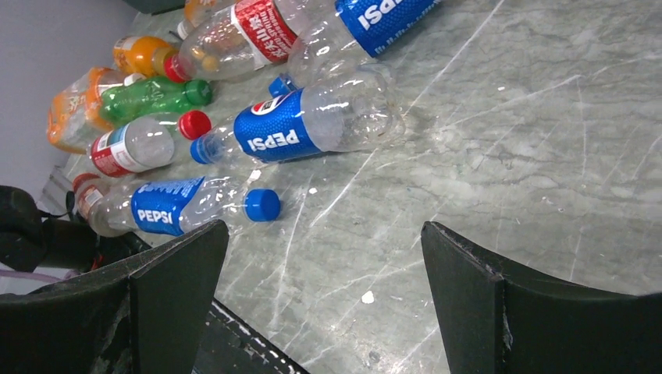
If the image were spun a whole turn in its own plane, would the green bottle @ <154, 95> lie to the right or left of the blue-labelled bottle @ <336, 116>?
Left.
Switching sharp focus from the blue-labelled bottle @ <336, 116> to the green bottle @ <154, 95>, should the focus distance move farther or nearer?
Farther.
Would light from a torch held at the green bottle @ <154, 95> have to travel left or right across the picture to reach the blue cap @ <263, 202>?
Right.
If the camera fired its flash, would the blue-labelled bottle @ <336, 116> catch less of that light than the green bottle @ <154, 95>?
No.
